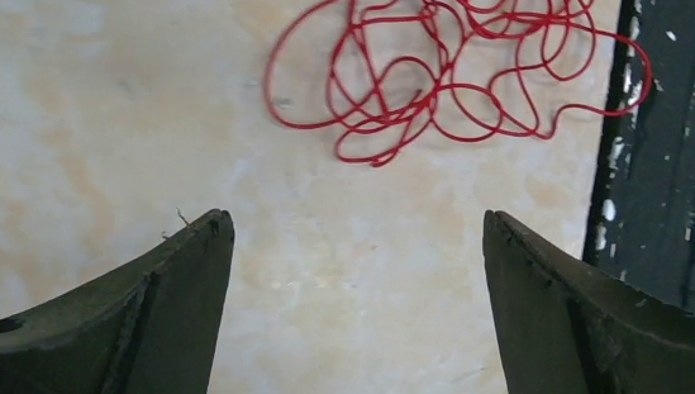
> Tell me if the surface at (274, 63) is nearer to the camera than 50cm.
yes
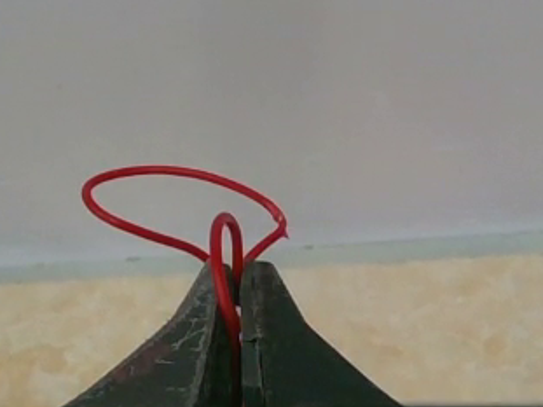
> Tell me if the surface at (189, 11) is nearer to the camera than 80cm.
yes
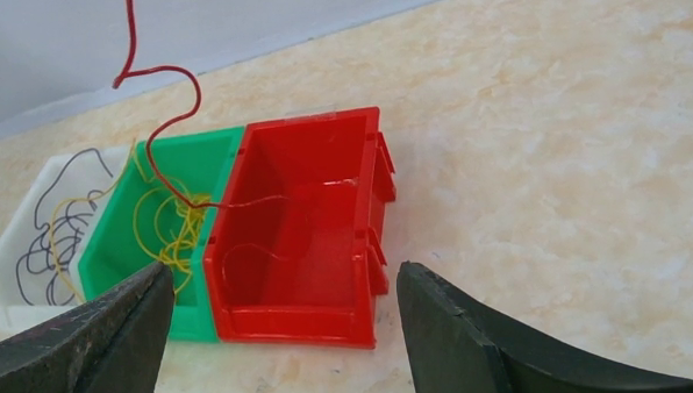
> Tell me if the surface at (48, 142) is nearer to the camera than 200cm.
yes
